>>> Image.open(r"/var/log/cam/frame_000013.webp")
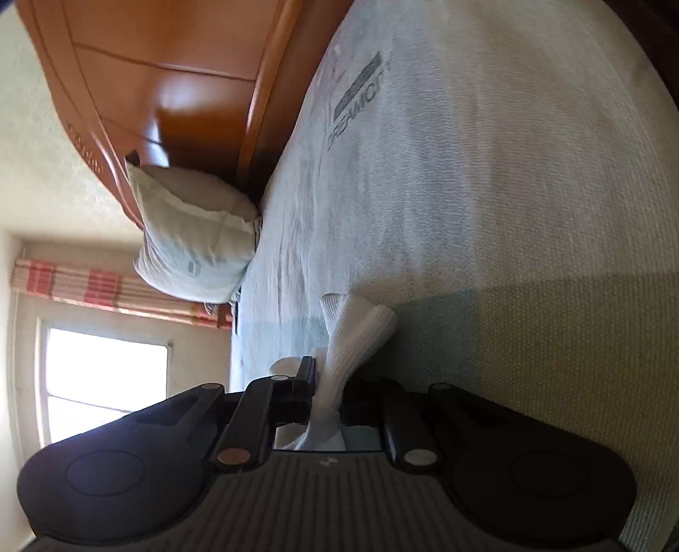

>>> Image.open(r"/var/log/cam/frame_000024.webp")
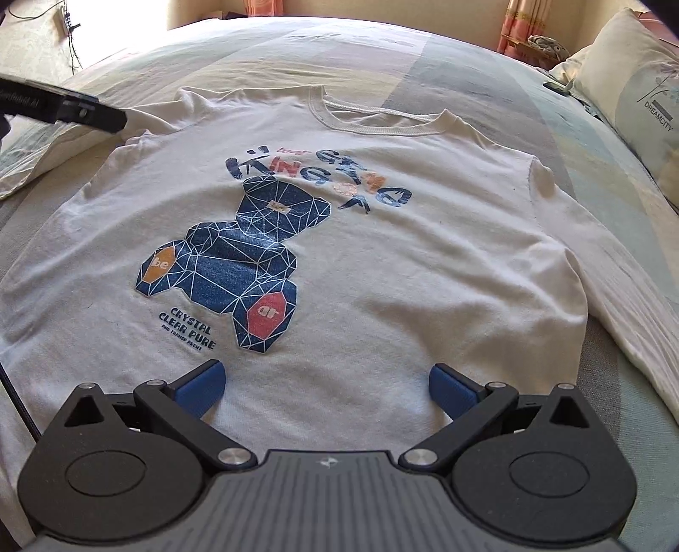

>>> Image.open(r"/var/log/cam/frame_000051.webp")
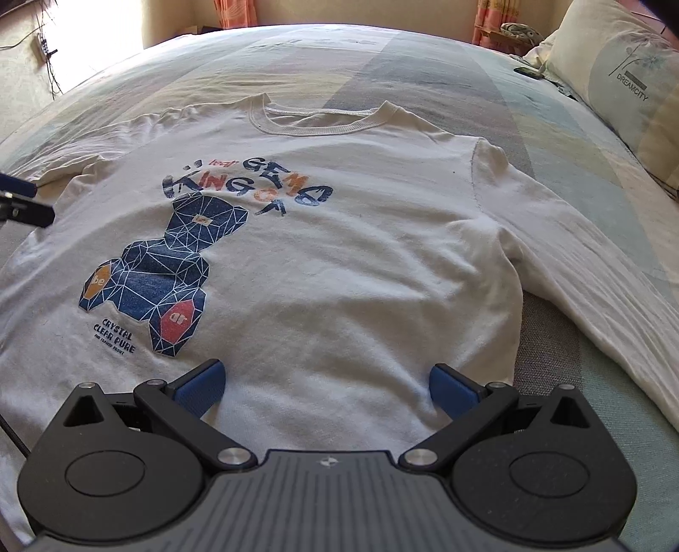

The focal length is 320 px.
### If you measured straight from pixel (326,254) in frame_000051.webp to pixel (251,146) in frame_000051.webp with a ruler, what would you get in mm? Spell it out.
One hundred sixty-one millimetres

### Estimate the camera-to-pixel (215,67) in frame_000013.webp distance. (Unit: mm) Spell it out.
Three hundred sixty-one millimetres

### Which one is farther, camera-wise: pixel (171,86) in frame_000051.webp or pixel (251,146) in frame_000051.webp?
Pixel (171,86) in frame_000051.webp

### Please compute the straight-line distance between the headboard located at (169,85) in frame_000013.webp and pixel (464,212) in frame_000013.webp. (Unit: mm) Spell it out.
Five hundred thirty-five millimetres

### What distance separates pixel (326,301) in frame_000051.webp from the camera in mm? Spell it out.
One hundred sixty-five millimetres

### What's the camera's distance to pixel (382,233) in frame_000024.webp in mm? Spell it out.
One hundred ninety-six millimetres

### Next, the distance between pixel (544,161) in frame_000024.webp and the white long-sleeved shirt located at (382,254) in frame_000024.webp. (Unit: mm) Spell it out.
Two hundred eighty-two millimetres

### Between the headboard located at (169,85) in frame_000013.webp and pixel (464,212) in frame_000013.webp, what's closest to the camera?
Pixel (464,212) in frame_000013.webp

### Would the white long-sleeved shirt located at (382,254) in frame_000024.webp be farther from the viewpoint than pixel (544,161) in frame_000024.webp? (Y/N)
N

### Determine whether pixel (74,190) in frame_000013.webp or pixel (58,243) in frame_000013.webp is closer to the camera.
Pixel (74,190) in frame_000013.webp

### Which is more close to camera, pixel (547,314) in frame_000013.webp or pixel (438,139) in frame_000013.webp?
Pixel (547,314) in frame_000013.webp

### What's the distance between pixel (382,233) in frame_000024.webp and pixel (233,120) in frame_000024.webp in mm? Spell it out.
Two hundred twenty-four millimetres

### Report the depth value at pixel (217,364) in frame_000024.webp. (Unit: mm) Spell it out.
One hundred thirty-one millimetres

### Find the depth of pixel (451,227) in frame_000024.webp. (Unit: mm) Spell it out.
Two hundred two millimetres

